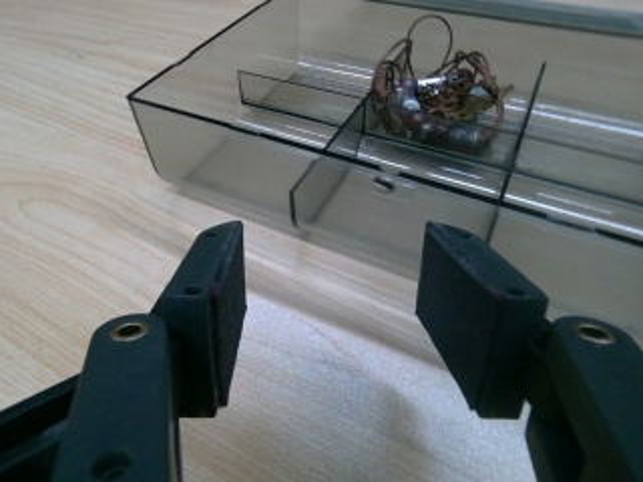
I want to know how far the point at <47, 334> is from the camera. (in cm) 13.4
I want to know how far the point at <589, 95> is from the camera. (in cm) 22.2
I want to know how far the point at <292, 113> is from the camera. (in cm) 21.2
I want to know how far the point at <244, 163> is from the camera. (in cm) 14.3
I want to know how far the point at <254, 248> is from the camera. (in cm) 15.7
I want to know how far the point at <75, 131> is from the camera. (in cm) 20.8
